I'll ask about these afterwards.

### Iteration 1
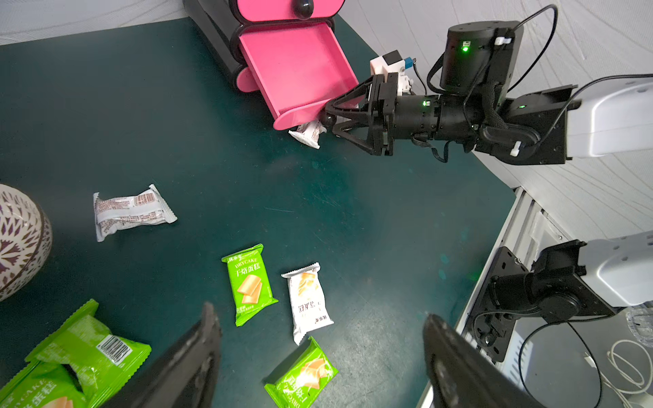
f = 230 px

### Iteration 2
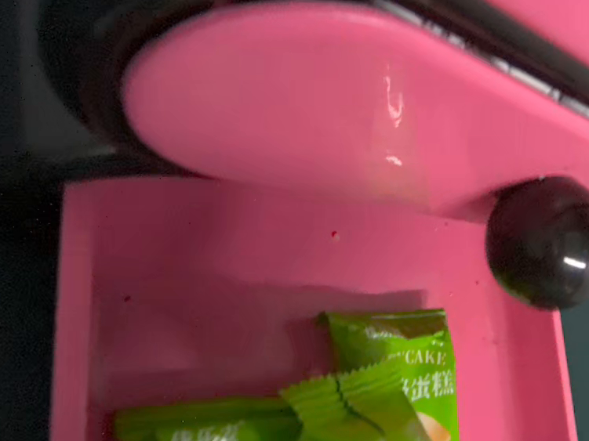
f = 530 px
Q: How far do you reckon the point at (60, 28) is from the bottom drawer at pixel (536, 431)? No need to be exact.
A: 19cm.
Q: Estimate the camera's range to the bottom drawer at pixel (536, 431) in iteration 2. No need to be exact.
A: 19cm.
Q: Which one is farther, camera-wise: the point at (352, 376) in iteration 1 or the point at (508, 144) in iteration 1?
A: The point at (352, 376) in iteration 1.
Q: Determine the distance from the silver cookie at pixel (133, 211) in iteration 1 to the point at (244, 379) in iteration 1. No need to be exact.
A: 22cm.
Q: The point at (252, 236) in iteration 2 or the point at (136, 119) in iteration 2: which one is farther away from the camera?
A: The point at (252, 236) in iteration 2.
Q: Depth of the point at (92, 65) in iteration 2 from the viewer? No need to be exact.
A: 8cm.
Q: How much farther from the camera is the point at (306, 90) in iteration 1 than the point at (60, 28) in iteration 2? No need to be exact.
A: 30cm.
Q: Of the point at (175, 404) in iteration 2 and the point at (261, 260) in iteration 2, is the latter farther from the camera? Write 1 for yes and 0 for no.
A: 1
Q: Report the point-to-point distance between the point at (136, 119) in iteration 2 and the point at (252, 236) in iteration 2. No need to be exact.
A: 8cm.
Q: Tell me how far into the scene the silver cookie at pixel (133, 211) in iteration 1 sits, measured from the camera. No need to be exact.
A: 27cm.
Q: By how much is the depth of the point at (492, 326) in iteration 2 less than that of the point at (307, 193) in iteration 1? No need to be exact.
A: 17cm.
